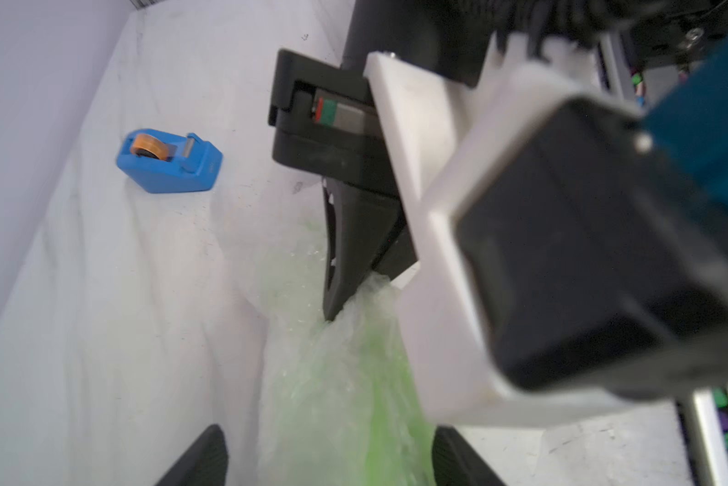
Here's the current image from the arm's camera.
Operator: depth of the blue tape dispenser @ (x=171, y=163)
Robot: 35.8 centimetres
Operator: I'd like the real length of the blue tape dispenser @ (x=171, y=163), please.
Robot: 11.8 centimetres
